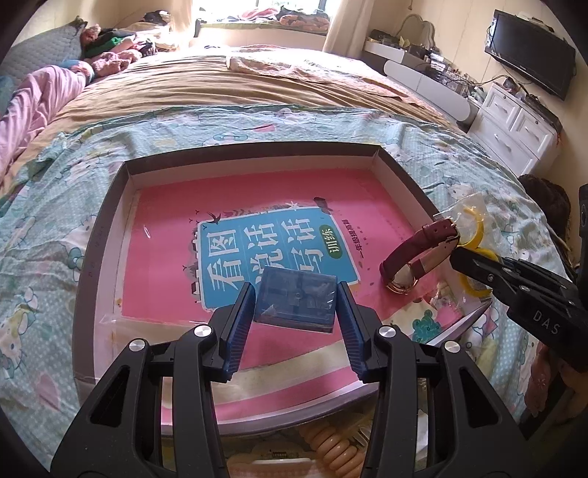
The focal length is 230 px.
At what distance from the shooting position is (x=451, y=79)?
1228mm

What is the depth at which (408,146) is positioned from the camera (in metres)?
0.36

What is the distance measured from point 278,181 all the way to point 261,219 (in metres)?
0.06

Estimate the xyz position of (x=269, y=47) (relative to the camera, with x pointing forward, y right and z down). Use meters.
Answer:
(1.113, -0.160, -1.237)

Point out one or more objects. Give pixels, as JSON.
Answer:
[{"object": "red-strap watch", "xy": [408, 261]}, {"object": "small blue clear box", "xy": [296, 299]}, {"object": "grey tray", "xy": [89, 258]}]

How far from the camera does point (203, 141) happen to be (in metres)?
0.28

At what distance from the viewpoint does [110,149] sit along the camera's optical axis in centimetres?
25.5

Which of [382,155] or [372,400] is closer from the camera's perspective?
[372,400]

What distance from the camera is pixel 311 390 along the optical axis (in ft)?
0.39

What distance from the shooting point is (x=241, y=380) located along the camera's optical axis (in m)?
0.12

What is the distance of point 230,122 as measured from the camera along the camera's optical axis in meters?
0.33

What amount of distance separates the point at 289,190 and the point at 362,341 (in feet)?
0.59

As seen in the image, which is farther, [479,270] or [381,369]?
[479,270]

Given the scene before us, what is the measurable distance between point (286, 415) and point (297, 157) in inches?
9.26

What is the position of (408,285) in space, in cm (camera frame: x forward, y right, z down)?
(17.2, 9.8, 4.3)

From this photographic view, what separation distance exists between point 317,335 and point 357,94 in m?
0.63

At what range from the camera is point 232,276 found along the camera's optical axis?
160mm

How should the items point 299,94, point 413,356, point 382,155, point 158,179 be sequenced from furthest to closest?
1. point 299,94
2. point 382,155
3. point 158,179
4. point 413,356
